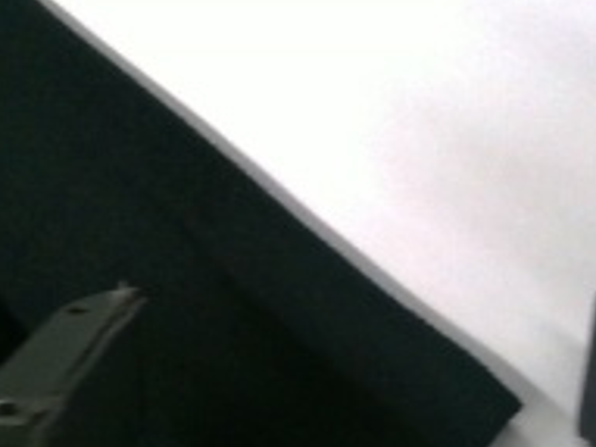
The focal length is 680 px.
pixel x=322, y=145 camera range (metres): 0.136
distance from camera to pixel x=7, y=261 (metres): 0.146
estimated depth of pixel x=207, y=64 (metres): 0.155
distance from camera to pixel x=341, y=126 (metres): 0.137
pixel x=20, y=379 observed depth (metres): 0.071
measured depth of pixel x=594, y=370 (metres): 0.087
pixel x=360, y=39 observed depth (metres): 0.144
